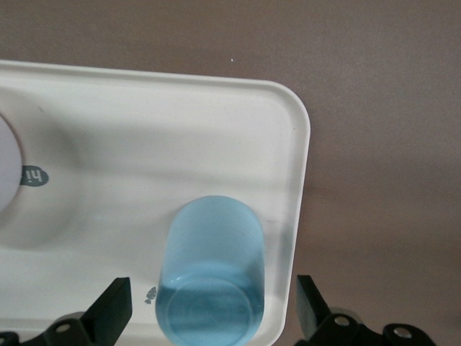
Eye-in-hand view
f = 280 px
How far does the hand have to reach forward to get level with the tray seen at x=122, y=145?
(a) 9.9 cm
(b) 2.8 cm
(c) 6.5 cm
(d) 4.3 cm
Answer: d
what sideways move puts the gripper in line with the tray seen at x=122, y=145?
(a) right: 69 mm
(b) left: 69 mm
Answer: b
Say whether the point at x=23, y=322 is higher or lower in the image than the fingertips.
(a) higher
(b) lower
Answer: b
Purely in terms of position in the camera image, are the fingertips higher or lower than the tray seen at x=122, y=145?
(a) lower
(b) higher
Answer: a
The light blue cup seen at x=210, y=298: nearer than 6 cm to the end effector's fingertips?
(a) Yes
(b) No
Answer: a
